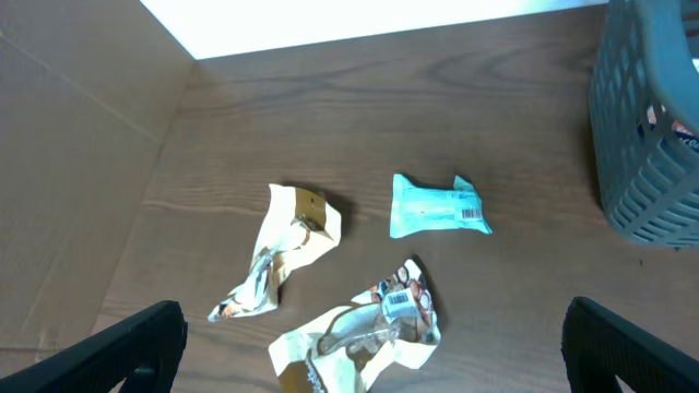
Which is at a greater distance from the camera, point (343,20) or point (652,271)?
point (343,20)
which of point (484,366) and point (435,146) does the camera see from farther away
point (435,146)
distance from camera to point (324,108)? A rough figure will do.
611mm
Distance from camera: which is greater, point (632,245) or point (115,188)?
point (115,188)
Please estimate how far point (435,146) lies from point (343,20). A rough figure will do.
301mm
In three-dimensional space, how far apart are point (632,245) and point (115,188)? A rough figure will do.
771mm
